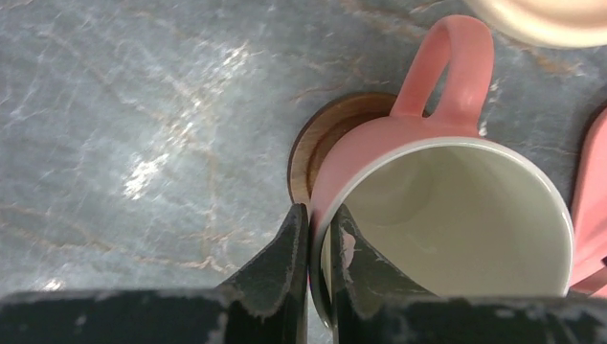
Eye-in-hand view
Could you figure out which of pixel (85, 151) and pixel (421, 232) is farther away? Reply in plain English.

Given pixel (85, 151) and pixel (421, 232), the farther one from the lens is pixel (85, 151).

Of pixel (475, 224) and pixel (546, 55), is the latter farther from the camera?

yep

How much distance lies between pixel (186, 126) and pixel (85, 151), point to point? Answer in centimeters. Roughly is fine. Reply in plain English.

Measured in 3D, the distance from pixel (186, 126) to pixel (85, 151) is 5 centimeters.

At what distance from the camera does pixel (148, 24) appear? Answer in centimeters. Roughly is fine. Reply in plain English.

Pixel (148, 24) sits 20 centimeters from the camera.

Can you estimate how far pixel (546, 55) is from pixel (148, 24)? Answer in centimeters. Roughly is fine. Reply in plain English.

The distance from pixel (148, 24) to pixel (546, 55) is 21 centimeters.

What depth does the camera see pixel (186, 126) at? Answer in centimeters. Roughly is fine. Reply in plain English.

Pixel (186, 126) sits 22 centimeters from the camera.

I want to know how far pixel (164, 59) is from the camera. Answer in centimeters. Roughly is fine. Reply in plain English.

From where the picture was taken, pixel (164, 59) is about 21 centimeters away.

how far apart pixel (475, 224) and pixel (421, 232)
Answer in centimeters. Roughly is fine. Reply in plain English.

The direct distance between pixel (475, 224) and pixel (421, 232) works out to 3 centimeters.

